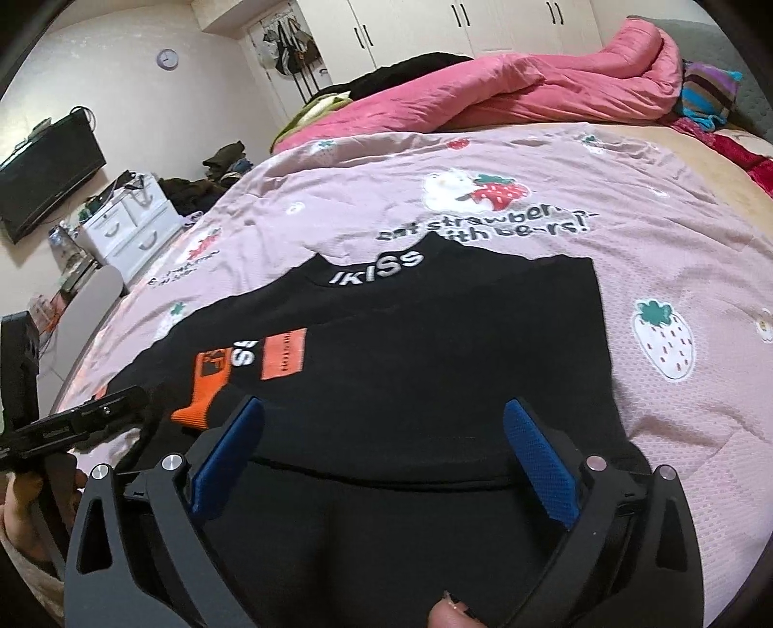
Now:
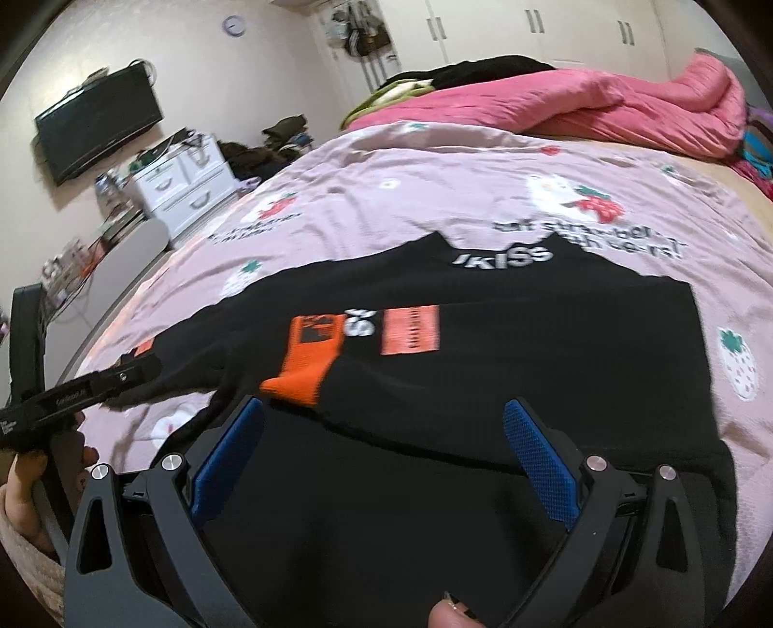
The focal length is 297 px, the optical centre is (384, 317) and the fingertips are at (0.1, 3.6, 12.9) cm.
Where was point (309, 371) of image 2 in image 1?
[205, 400]
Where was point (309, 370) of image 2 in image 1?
[205, 399]
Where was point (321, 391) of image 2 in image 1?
[208, 417]
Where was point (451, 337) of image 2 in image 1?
[314, 357]
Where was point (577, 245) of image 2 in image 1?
[456, 241]
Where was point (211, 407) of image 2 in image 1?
[141, 439]
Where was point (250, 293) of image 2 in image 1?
[172, 335]
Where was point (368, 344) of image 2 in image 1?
[250, 372]
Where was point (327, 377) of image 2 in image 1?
[212, 405]
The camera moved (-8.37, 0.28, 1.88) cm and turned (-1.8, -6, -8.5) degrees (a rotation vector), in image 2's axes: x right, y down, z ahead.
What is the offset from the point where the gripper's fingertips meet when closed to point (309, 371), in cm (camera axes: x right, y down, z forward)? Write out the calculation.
Same point in image 1: (205, 400)
Lens distortion: too large to triangulate
Estimated depth ≈ 20.9 cm
Right of the camera ≈ -5.5 cm
Down from the camera ≈ 3.9 cm
From the fingertips = (right, down, depth) - fingertips = (-5.5, 3.9, 20.9) - (0.1, 3.6, 12.9) = (-5.6, 0.3, 8.0) cm
Between the fingers? no
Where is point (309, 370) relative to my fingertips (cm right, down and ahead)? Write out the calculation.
Same point in image 1: (205, 399)
Lens distortion: too large to triangulate
Estimated depth ≈ 21.1 cm
Right of the camera ≈ -5.5 cm
Down from the camera ≈ 3.9 cm
From the fingertips = (right, down, depth) - fingertips = (-5.5, 3.9, 21.1) - (0.1, 3.6, 12.9) = (-5.6, 0.3, 8.2) cm
Between the fingers? no
